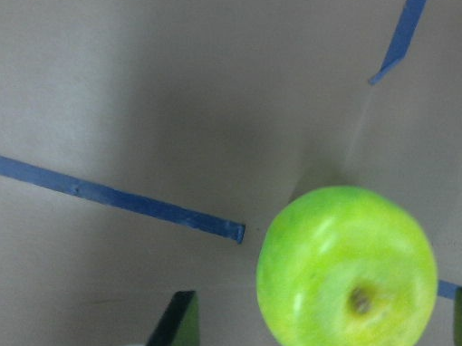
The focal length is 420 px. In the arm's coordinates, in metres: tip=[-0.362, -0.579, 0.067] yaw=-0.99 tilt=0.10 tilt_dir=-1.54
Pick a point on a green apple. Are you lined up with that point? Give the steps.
Green apple: pixel (347, 268)
Going straight down, the gripper lands at: (318, 282)
Offset right in the picture ≈ 0.013 m
Offset up in the picture ≈ 0.003 m
Picture right, in the arm's axes = (cos(yaw), sin(yaw)) = (cos(-0.99), sin(-0.99)) = (0.549, -0.836)
Picture up, in the arm's axes = (-sin(yaw), cos(yaw)) = (0.836, 0.549)
Move = offset right × picture right + offset up × picture up = 0.013 × (0.549, -0.836) + 0.003 × (0.836, 0.549) = (0.010, -0.009) m
New position = tip + move = (-0.362, -0.579) + (0.010, -0.009) = (-0.352, -0.588) m
Distance to move = √(0.010² + (-0.009)²) = 0.013 m
Lined up (within 0.02 m)? 0.013 < 0.02, so yes
